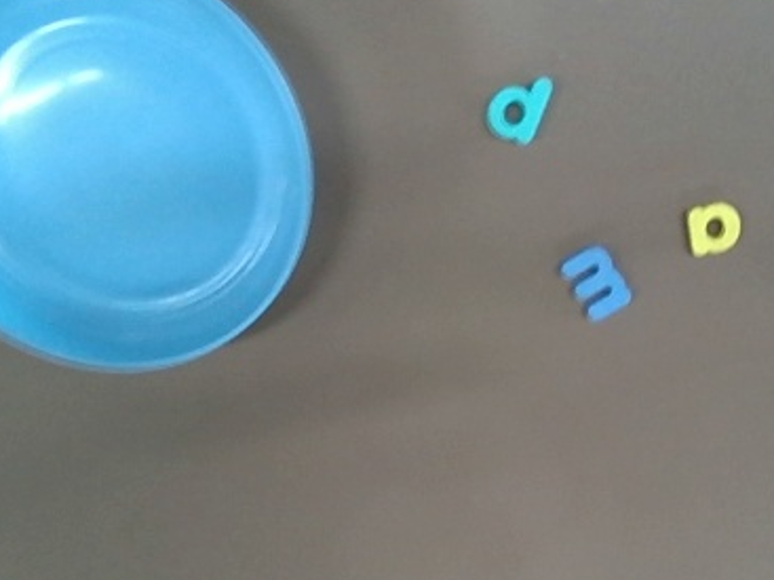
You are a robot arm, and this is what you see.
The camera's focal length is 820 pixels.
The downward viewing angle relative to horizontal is 71 degrees.
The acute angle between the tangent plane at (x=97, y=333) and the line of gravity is 56 degrees.
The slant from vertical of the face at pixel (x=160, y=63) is 87 degrees.
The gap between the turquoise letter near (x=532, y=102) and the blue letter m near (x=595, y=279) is 6.2cm.
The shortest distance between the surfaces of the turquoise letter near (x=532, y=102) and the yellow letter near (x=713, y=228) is 8.7cm.
